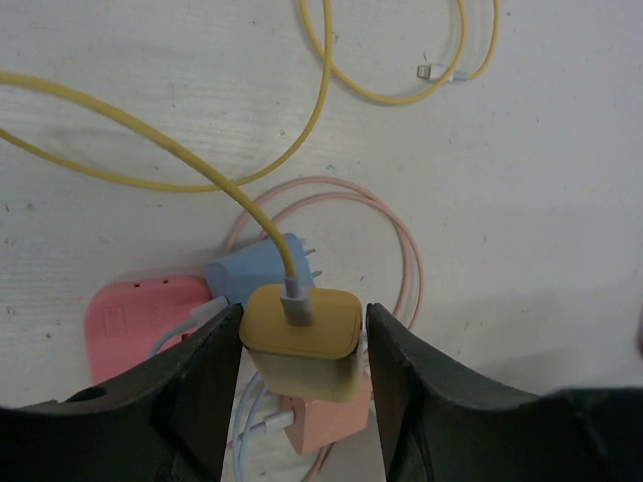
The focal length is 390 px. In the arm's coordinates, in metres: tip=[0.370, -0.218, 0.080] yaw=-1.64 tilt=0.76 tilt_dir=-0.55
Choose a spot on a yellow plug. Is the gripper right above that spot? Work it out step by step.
Yellow plug: at (313, 360)
Spot straight below the gripper: (306, 308)
Gap right in the image ≈ -0.005 m
Gap up in the image ≈ -0.011 m
Image right, in the arm's axes = (cos(yaw), sin(yaw)) = (cos(-1.64), sin(-1.64)) = (-0.069, -0.998)
Image up, in the arm's axes = (-sin(yaw), cos(yaw)) = (0.998, -0.069)
Move = gap right × image right + gap up × image up = -0.005 × (-0.069, -0.998) + (-0.011) × (0.998, -0.069) = (-0.011, 0.006) m
New position = tip + move = (0.370, -0.218) + (-0.011, 0.006) = (0.359, -0.212) m
Length of the move = √((-0.011)² + 0.006²) = 0.013 m
Lined up (within 0.02 m)? 0.013 < 0.02, so yes
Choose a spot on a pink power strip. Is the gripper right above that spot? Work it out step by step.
Pink power strip: at (128, 315)
Spot straight below the gripper: (306, 308)
Gap right in the image ≈ -0.064 m
Gap up in the image ≈ -0.013 m
Image right, in the arm's axes = (cos(yaw), sin(yaw)) = (cos(-1.64), sin(-1.64)) = (-0.069, -0.998)
Image up, in the arm's axes = (-sin(yaw), cos(yaw)) = (0.998, -0.069)
Move = gap right × image right + gap up × image up = -0.064 × (-0.069, -0.998) + (-0.013) × (0.998, -0.069) = (-0.009, 0.065) m
New position = tip + move = (0.370, -0.218) + (-0.009, 0.065) = (0.361, -0.153) m
Length of the move = √((-0.009)² + 0.065²) = 0.066 m
Lined up (within 0.02 m)? 0.066 ≥ 0.02, so no
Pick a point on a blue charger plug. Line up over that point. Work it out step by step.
Blue charger plug: at (233, 276)
Spot straight below the gripper: (306, 308)
Gap right in the image ≈ -0.019 m
Gap up in the image ≈ 0.005 m
Image right, in the arm's axes = (cos(yaw), sin(yaw)) = (cos(-1.64), sin(-1.64)) = (-0.069, -0.998)
Image up, in the arm's axes = (-sin(yaw), cos(yaw)) = (0.998, -0.069)
Move = gap right × image right + gap up × image up = -0.019 × (-0.069, -0.998) + 0.005 × (0.998, -0.069) = (0.006, 0.019) m
New position = tip + move = (0.370, -0.218) + (0.006, 0.019) = (0.376, -0.199) m
Length of the move = √(0.006² + 0.019²) = 0.01992 m
Lined up to begin with (within 0.02 m)? 0.01992 < 0.02, so yes
